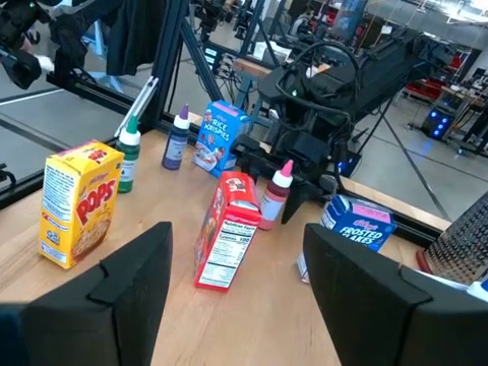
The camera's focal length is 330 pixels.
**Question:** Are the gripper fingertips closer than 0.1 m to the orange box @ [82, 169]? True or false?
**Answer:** False

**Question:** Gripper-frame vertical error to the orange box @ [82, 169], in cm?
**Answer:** down 4.2

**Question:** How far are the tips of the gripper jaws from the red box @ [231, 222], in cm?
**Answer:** 22.9

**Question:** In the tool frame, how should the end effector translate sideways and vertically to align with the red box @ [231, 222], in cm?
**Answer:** right 1.0, then down 10.2

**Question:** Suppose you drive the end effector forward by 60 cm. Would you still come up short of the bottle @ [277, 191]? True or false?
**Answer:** False

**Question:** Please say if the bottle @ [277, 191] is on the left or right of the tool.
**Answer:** right

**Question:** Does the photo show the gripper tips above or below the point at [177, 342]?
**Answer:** Above

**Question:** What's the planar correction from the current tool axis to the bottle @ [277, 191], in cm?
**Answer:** right 8.8, then down 13.4

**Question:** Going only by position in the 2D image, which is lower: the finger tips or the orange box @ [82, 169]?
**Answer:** The finger tips

